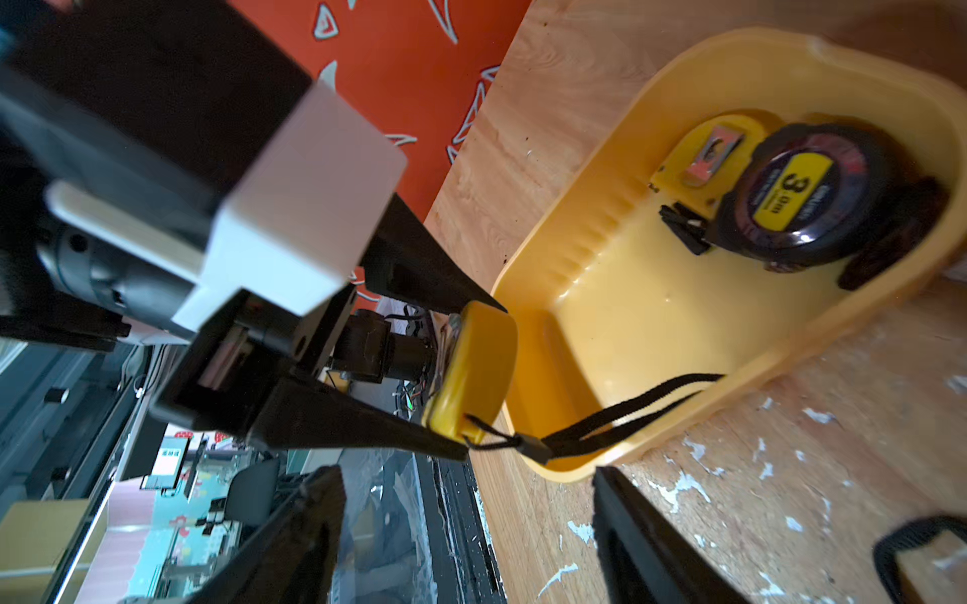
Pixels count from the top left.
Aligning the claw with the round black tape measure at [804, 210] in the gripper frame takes 15.1 centimetres to the right and 5.1 centimetres up.
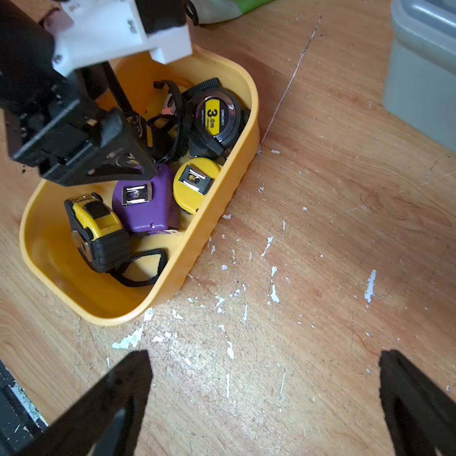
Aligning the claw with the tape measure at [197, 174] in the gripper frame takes 7.1 centimetres to the left and 0.7 centimetres up.
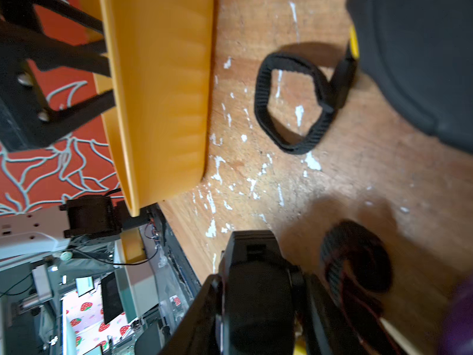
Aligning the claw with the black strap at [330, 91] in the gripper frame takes 2.4 centimetres to the right and 8.0 centimetres up.
